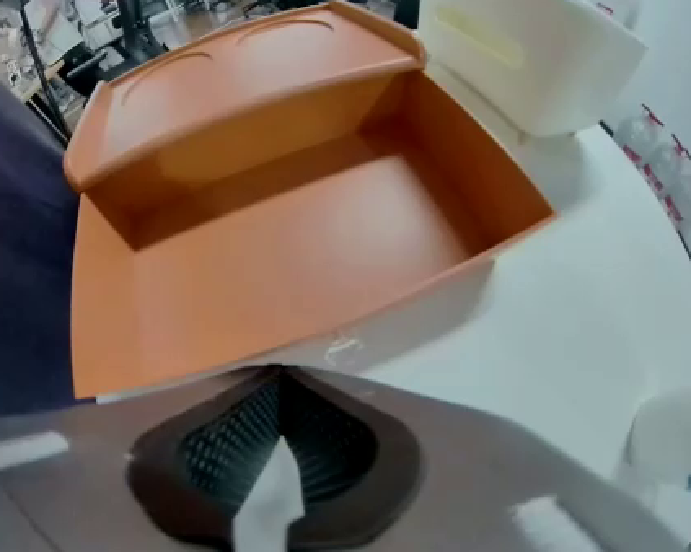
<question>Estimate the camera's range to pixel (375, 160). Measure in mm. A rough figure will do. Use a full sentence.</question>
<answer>The depth of pixel (375, 160) is 171 mm.</answer>
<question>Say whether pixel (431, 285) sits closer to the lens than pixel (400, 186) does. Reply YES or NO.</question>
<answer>YES.</answer>
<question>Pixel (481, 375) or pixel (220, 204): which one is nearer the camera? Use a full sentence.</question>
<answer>Looking at pixel (481, 375) and pixel (220, 204), what sits nearer the lens is pixel (481, 375).</answer>
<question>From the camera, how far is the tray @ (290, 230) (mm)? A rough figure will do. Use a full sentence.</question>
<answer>The tray @ (290, 230) appears at a camera distance of 151 mm.</answer>
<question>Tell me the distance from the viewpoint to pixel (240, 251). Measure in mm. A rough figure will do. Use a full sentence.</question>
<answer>Judging by eye, pixel (240, 251) is 145 mm from the camera.</answer>
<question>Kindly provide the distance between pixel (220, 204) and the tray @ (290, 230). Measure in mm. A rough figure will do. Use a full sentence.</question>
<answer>The 3D distance between pixel (220, 204) and the tray @ (290, 230) comes to 58 mm.</answer>
